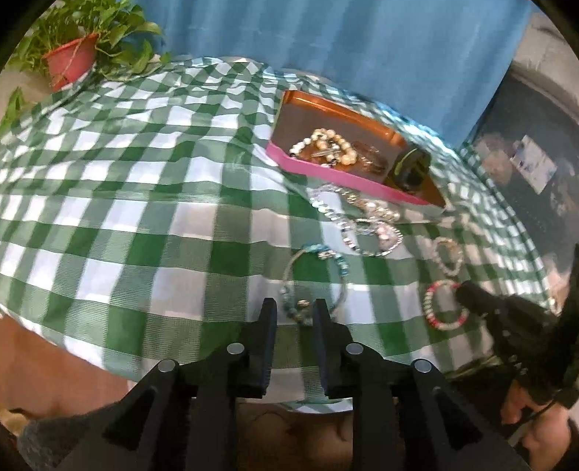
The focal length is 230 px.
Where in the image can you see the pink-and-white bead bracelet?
[445, 305]

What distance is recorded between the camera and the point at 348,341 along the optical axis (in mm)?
83

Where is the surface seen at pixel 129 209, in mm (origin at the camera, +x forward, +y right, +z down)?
(145, -125, -22)

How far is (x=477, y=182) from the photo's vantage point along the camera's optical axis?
0.496 meters

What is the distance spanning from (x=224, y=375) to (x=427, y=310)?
176 mm

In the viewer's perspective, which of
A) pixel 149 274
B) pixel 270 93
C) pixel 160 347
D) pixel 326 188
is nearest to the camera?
pixel 160 347

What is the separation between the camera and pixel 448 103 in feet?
1.537

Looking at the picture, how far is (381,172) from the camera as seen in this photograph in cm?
28.8

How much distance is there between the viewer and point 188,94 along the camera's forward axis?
272mm

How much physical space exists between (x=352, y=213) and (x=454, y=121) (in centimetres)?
64.5

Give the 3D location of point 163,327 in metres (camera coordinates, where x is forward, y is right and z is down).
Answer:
(0.106, -0.071, 0.050)

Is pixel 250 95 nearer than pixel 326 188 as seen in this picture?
No

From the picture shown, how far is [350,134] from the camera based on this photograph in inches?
13.82

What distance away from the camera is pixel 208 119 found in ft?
0.793

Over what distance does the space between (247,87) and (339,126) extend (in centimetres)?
17.2

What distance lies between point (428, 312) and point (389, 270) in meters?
0.053

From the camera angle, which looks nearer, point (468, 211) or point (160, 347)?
point (160, 347)

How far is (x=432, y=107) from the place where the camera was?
1.607 ft
